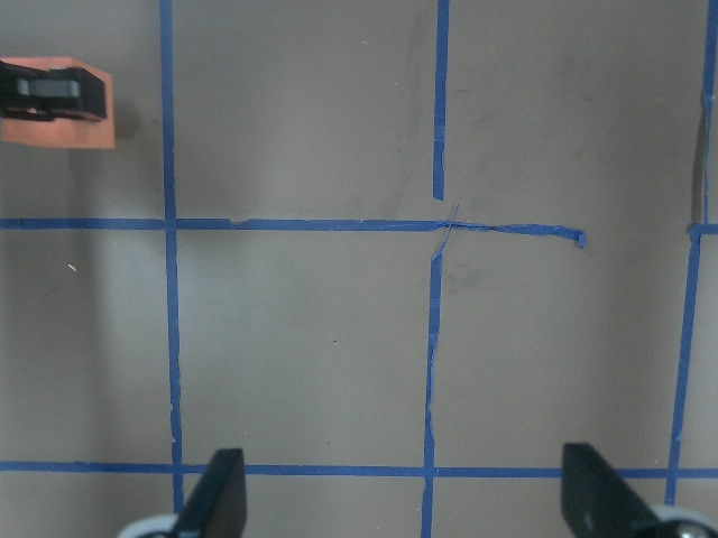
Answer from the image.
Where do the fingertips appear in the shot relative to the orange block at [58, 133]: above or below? below
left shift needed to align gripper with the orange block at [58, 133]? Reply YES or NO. YES
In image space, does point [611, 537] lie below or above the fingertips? below
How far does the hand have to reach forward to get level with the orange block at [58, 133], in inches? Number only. 10.7
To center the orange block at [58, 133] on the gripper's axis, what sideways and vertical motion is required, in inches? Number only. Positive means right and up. -10.0, 5.4
